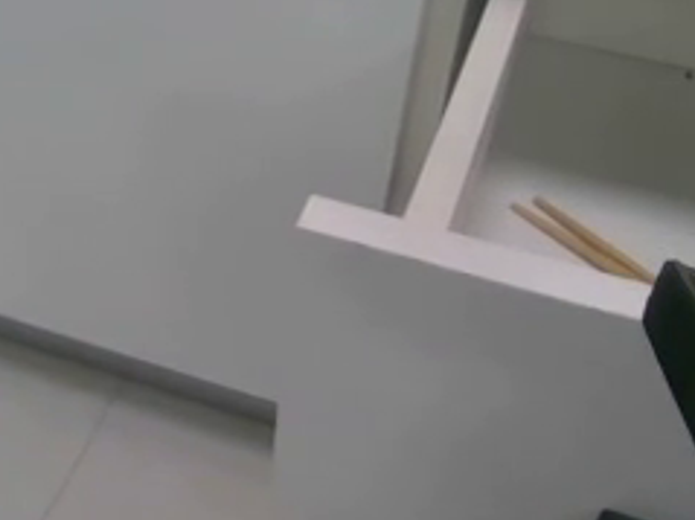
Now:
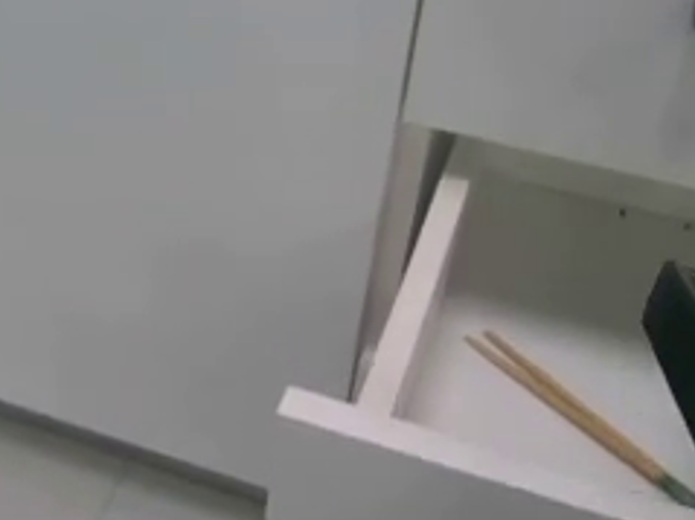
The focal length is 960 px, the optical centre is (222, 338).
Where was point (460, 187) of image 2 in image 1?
[513, 9]
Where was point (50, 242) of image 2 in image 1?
[27, 109]
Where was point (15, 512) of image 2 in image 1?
out of view
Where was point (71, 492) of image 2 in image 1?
[59, 414]
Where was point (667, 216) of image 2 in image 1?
out of view
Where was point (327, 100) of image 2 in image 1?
out of view
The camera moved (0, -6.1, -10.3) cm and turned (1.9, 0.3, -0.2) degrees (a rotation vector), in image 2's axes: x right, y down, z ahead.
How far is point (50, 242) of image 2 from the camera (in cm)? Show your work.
Match in image 1: (27, 109)
Lens distortion: small
With the camera's turn undone = (27, 109) rotated by (-1.9, -0.3, 0.2) degrees = (24, 141)
Disparity in y = 141 - 242 = -101 px
Pixels from centre = 141 - 338 = -197 px
Depth = (focal length * move down - pixels from centre * move ahead) / disparity = (960 * (-6.1) - (-197) * (-10.3)) / (-101) = (-5856 - 2029.1) / (-101) = -7885.1 / (-101) = 78.1 cm
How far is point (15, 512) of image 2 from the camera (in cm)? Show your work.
Match in image 1: out of view, so can't triangulate
Depth by eye ~ 101.7 cm
